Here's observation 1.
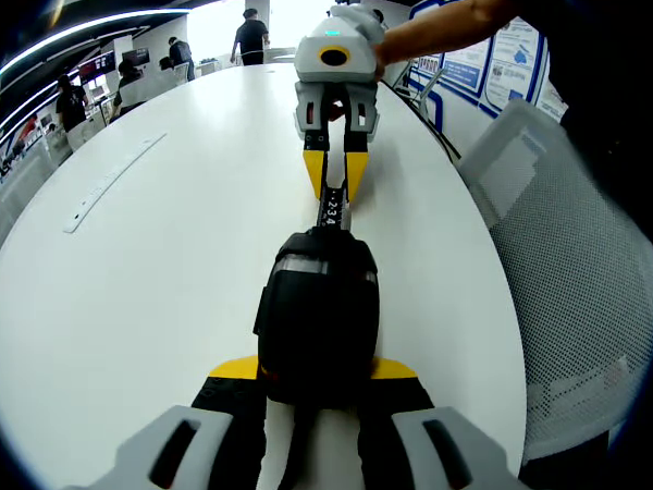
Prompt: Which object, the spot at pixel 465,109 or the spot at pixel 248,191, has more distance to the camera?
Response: the spot at pixel 465,109

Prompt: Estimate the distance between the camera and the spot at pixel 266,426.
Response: about 0.105 meters

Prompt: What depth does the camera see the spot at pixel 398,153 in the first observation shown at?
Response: about 0.338 meters

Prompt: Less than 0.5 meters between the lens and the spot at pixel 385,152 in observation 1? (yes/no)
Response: yes

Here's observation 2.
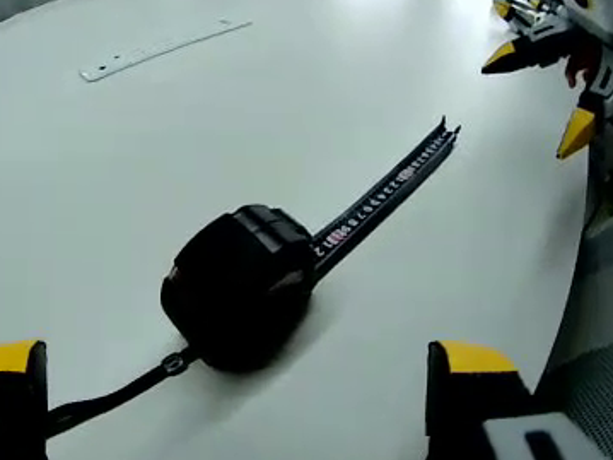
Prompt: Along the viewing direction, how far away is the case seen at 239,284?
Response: about 0.156 meters

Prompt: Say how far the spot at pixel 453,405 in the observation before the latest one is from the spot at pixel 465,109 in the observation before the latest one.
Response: about 2.857 meters

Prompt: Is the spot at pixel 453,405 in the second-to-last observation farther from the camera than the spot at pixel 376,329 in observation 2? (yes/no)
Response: no

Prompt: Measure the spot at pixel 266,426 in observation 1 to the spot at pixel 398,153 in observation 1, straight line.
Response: about 0.380 meters

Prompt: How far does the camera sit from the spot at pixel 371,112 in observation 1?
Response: about 0.200 meters

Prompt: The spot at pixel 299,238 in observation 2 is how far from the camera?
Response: about 0.176 meters

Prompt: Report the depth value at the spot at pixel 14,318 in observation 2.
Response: about 0.189 meters

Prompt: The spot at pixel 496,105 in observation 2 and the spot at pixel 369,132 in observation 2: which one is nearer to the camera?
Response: the spot at pixel 369,132 in observation 2

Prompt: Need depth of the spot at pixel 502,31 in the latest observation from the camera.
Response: about 0.761 meters

